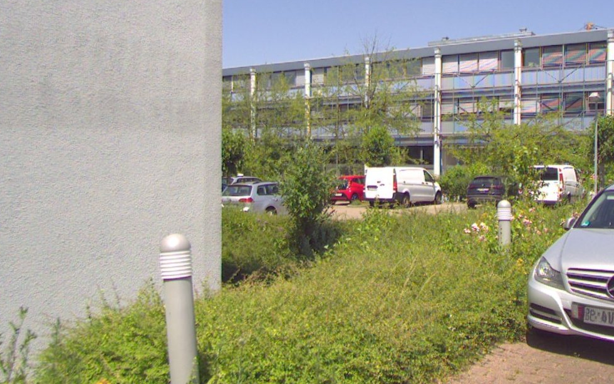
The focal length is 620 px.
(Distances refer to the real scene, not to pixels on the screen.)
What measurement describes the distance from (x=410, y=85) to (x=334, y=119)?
5.45 metres

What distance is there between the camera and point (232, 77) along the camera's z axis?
188ft

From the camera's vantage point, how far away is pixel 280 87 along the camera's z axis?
47.4 metres

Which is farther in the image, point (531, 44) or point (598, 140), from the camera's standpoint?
point (531, 44)

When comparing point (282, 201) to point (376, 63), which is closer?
point (282, 201)

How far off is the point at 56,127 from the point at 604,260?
18.7ft

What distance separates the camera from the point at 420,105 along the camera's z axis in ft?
151

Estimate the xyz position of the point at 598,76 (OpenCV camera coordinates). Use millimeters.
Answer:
(18229, -6963, 37392)

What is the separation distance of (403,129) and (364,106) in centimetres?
603

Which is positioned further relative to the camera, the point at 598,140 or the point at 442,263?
the point at 598,140

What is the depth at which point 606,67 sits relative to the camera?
37901mm

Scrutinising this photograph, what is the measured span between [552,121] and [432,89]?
12.7 m

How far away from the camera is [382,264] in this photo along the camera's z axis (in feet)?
21.4

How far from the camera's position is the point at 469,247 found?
7902mm

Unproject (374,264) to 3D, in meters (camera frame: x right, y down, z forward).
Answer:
(0.77, 0.77, 6.89)

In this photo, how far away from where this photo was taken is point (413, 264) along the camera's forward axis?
662 centimetres

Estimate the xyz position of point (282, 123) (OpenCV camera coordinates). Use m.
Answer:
(-2.04, -5.73, 53.95)

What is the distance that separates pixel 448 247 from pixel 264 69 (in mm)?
42206

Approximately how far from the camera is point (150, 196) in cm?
795

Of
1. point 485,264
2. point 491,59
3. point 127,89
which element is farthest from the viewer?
point 491,59

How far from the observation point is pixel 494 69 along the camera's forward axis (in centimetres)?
4224

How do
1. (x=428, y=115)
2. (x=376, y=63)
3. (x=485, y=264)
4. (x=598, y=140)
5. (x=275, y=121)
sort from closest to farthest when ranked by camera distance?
(x=485, y=264) < (x=598, y=140) < (x=376, y=63) < (x=428, y=115) < (x=275, y=121)

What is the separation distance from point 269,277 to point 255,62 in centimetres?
4282
